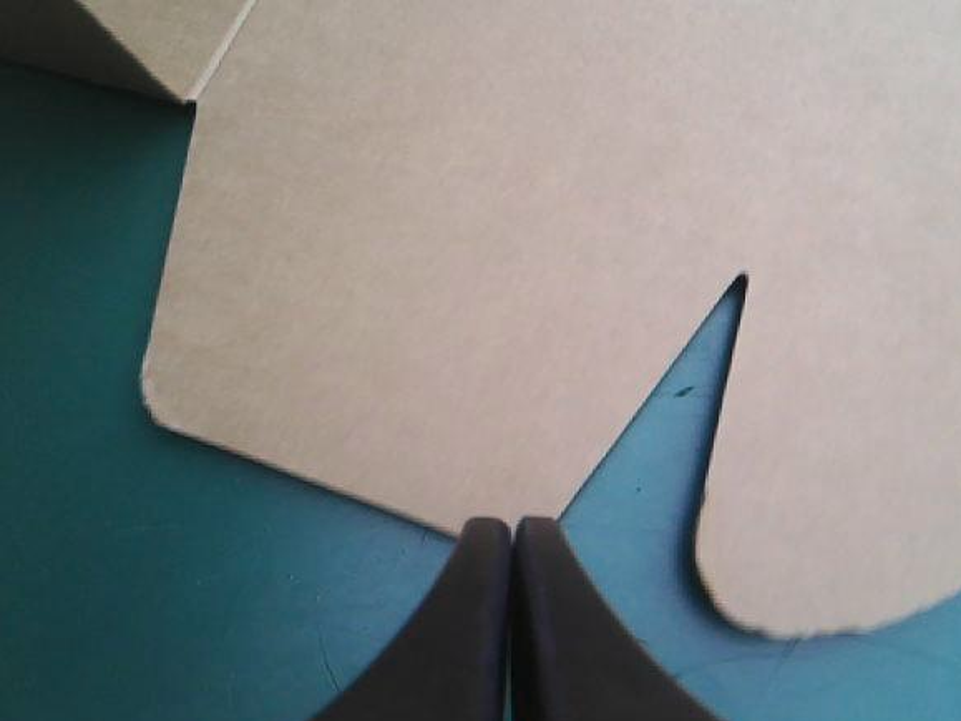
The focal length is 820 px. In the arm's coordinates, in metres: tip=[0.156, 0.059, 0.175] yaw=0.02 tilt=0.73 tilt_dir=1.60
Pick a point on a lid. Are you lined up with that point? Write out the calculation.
Lid: pixel (472, 250)
Where the gripper would land if lowered vertically: (501, 617)
Gap right in the image ≈ -0.011 m
Gap up in the image ≈ 0.105 m
Image right, in the arm's axes = (cos(yaw), sin(yaw)) = (cos(0.02), sin(0.02)) = (1.000, 0.020)
Image up, in the arm's axes = (-sin(yaw), cos(yaw)) = (-0.020, 1.000)
Move = gap right × image right + gap up × image up = -0.011 × (1.000, 0.020) + 0.105 × (-0.020, 1.000) = (-0.013, 0.105) m
New position = tip + move = (0.156, 0.059) + (-0.013, 0.105) = (0.143, 0.164) m
Distance to move = √((-0.013)² + 0.105²) = 0.106 m
Lined up (within 0.02 m)? 0.106 ≥ 0.02, so no
